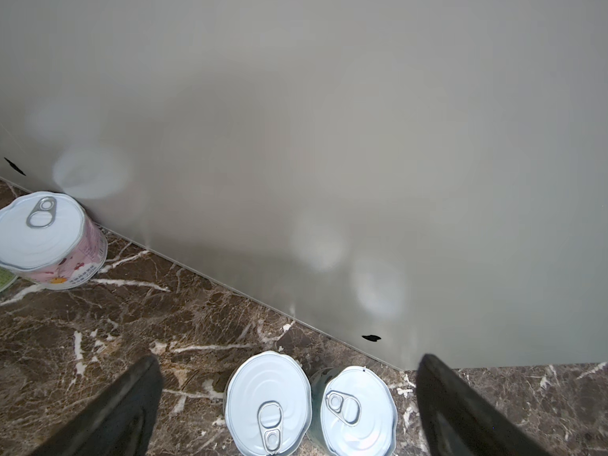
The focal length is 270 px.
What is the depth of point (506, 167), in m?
0.085
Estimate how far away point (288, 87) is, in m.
0.091
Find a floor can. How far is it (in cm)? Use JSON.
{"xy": [352, 429], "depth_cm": 23.1}
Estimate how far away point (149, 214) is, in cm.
22.7
